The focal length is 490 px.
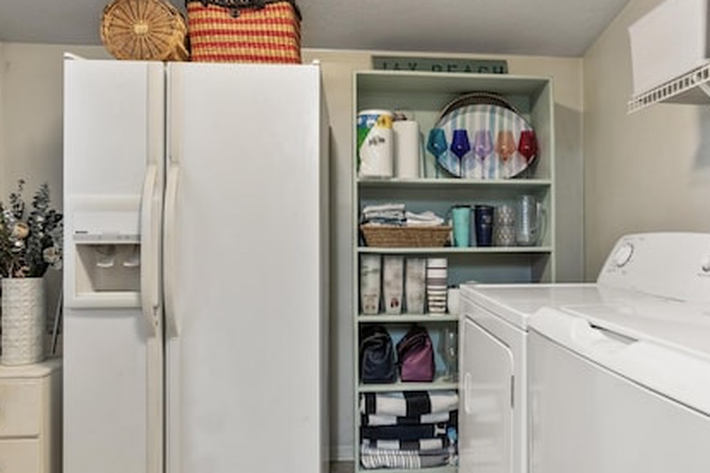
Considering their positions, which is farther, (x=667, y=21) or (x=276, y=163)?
(x=276, y=163)

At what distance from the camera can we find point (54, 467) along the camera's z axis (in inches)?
74.7

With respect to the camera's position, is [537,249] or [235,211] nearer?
[235,211]

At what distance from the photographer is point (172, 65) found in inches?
70.0

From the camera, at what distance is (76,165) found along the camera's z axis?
1791mm

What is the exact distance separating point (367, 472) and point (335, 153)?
159cm

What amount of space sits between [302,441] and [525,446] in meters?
0.91

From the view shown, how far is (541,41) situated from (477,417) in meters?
1.91

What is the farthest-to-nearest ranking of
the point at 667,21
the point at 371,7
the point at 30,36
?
the point at 30,36, the point at 371,7, the point at 667,21

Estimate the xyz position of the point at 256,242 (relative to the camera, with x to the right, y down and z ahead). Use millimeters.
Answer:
(-344, 18, 1795)

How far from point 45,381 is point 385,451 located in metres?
1.41

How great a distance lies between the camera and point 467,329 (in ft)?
5.60

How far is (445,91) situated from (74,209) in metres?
1.77

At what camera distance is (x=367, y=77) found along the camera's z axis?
2353mm

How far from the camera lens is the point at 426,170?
2.58 metres

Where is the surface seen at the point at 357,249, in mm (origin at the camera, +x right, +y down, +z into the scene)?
(23, 57, 2285)

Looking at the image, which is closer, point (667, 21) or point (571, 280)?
point (667, 21)

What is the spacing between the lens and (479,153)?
2399 mm

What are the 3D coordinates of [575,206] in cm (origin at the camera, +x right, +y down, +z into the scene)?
(124, -17, 260)

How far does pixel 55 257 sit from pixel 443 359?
180 cm

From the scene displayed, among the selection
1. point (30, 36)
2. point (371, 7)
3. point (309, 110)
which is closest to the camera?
point (309, 110)

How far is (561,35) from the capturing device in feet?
7.64

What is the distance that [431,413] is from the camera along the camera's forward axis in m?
2.32
